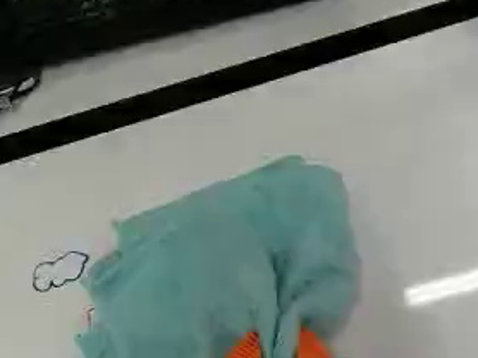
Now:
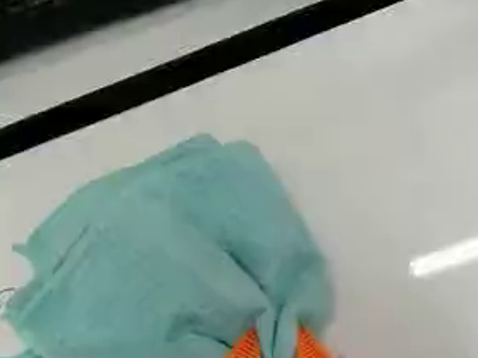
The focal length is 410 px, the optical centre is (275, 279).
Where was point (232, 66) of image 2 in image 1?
[260, 83]
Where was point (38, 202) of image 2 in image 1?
[79, 188]
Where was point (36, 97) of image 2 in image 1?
[82, 97]
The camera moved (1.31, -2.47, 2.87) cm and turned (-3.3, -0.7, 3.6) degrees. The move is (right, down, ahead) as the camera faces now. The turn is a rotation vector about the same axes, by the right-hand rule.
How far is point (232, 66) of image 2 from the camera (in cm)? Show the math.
Same point in image 1: (260, 83)
Lens distortion: small
With the camera's turn undone = (260, 83) rotated by (3.3, 0.7, -3.6) degrees = (251, 54)
Shift in x = 251 - 232 = 19 px
Pixels from centre = 251 - 275 = -24 px
Depth = (focal length · move right - pixels from centre · move ahead) / shift = (410 · 1.31 - (-24) · 2.87) / 19 = (537.1 - (-68.88)) / 19 = 605.98 / 19 = 31.9 cm
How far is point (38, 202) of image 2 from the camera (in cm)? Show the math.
Same point in image 1: (79, 188)
Lens distortion: small
With the camera's turn undone = (79, 188) rotated by (3.3, 0.7, -3.6) degrees = (76, 176)
Shift in x = 76 - 38 = 38 px
Pixels from centre = 76 - 275 = -199 px
Depth = (focal length · move right - pixels from centre · move ahead) / shift = (410 · 1.31 - (-199) · 2.87) / 38 = (537.1 - (-571.13)) / 38 = 1108.23 / 38 = 29.2 cm
